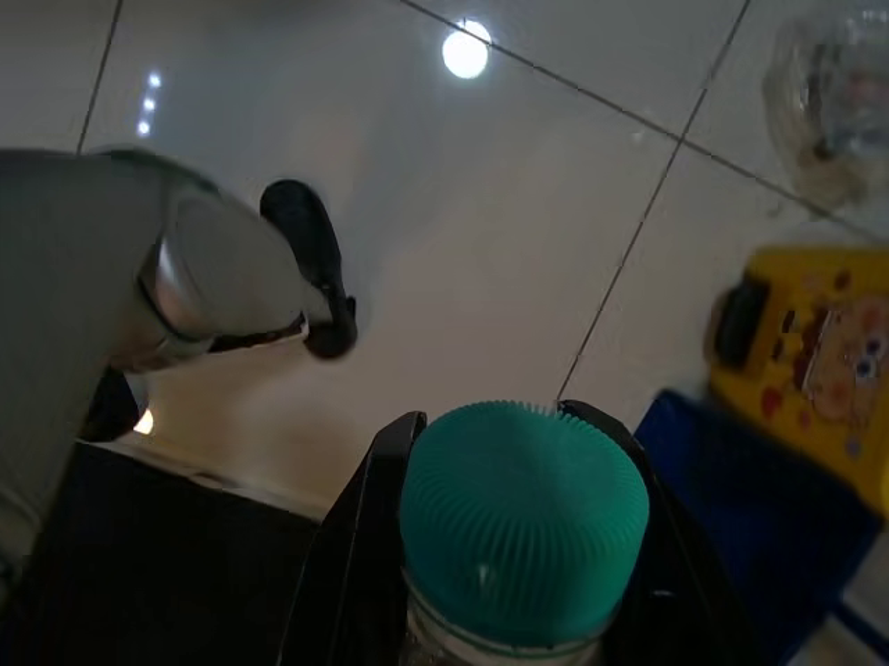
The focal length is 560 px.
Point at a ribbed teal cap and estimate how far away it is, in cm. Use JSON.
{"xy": [525, 505], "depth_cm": 6.3}
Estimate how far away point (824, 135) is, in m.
0.587
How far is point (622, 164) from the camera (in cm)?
60.5
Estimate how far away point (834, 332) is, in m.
0.495
